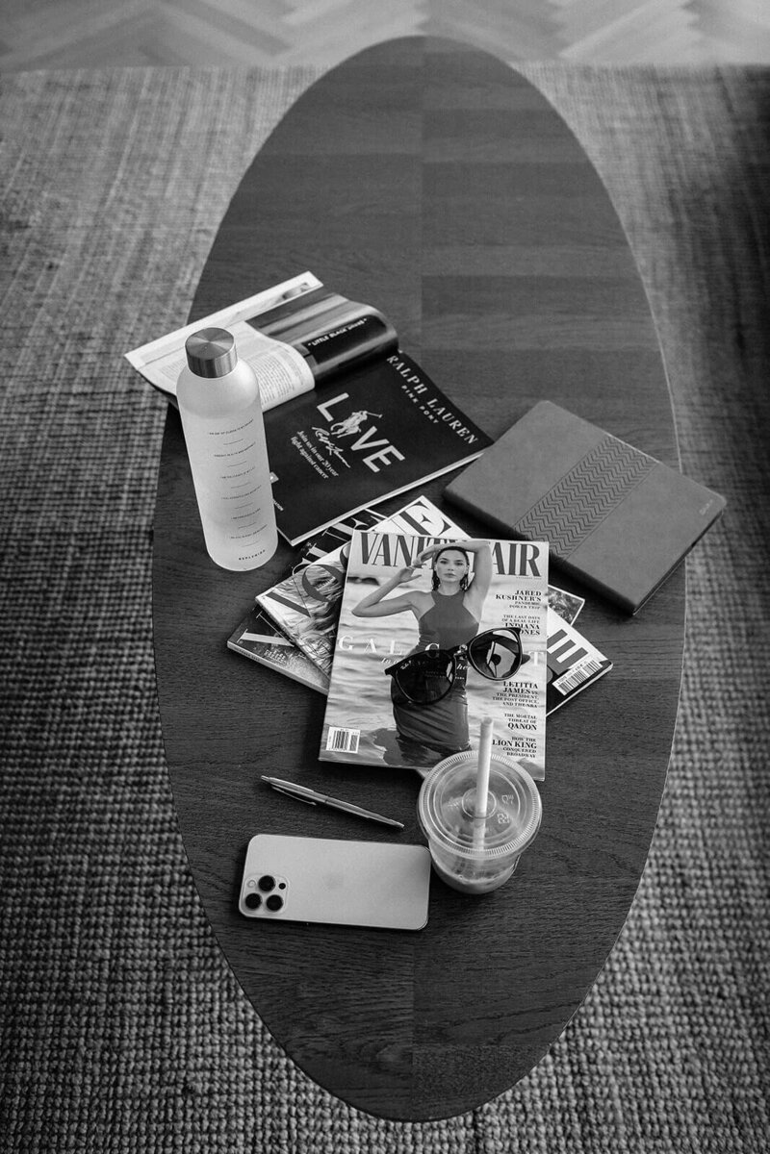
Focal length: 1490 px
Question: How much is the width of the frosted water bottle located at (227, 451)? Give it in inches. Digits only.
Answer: 2.8

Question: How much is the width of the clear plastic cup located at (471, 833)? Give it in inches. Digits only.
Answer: 4.0

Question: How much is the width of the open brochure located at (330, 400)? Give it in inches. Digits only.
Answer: 10.0

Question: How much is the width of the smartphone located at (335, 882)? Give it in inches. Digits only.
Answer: 2.8

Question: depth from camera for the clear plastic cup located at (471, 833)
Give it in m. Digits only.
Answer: 1.238

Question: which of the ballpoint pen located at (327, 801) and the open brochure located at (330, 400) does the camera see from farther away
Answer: open brochure

